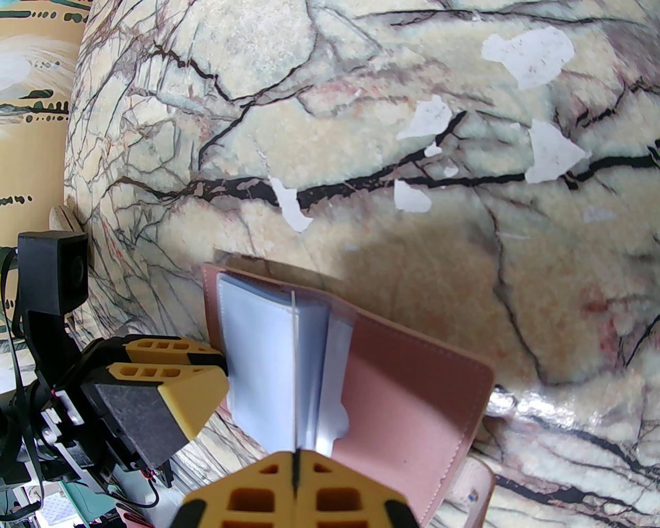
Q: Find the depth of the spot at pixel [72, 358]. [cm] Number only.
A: 17.4
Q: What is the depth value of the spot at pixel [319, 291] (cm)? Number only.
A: 14.9
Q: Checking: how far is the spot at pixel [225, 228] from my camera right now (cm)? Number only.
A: 18.7
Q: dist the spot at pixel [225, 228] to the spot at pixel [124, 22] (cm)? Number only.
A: 29.6
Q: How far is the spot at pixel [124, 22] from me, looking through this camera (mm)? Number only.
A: 263
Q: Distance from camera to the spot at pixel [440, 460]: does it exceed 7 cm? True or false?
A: true
